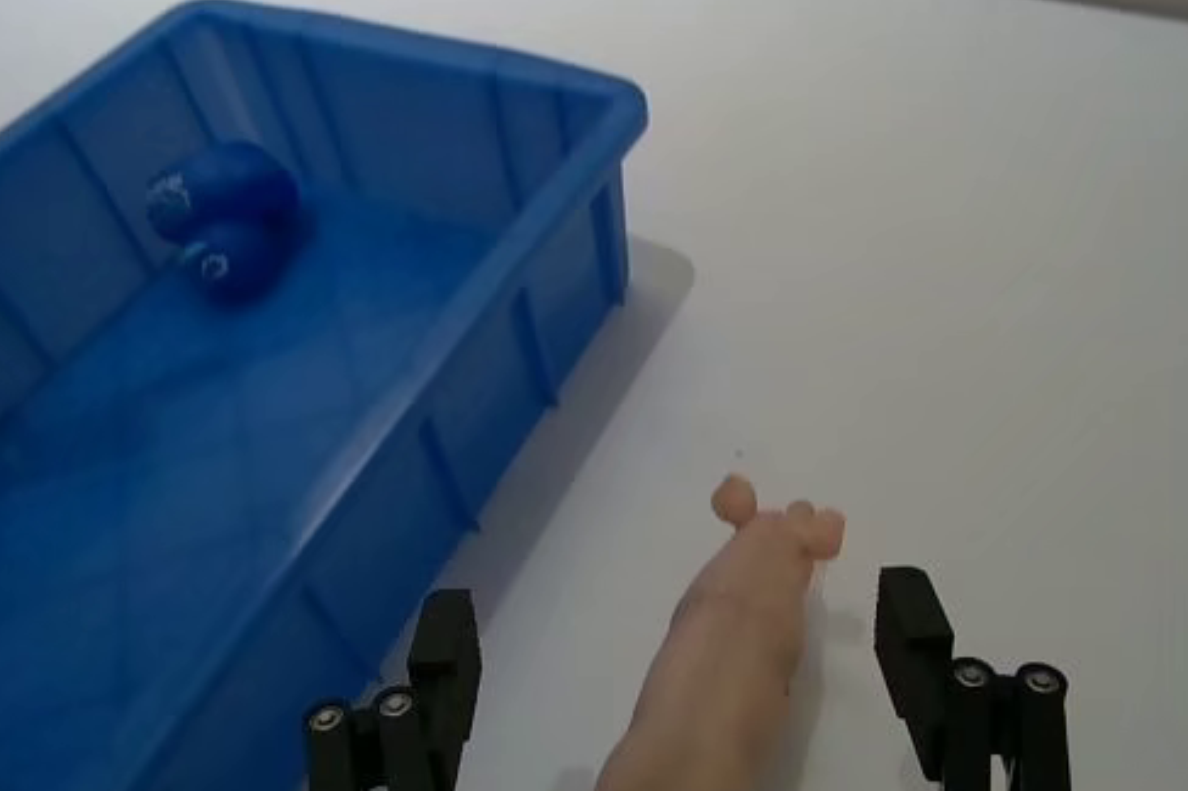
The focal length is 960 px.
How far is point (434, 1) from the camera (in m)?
0.47
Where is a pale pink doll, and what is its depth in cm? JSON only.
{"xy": [724, 638], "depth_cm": 19.3}
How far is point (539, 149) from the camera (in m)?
0.30
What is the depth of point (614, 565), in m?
0.26
